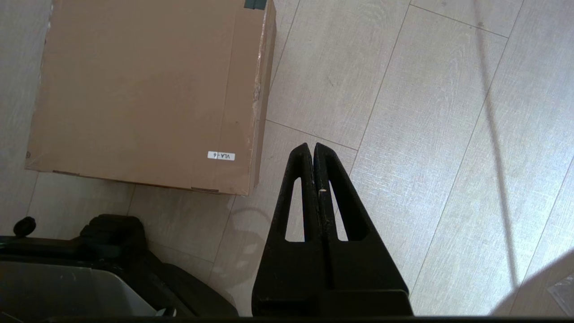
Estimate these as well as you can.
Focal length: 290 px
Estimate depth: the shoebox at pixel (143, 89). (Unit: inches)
17.9 in
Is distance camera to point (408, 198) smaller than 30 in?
Yep
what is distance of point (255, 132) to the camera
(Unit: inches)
18.2 in
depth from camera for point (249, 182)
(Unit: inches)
17.9 in
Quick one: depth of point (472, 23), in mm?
613 mm
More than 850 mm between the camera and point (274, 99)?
Nope
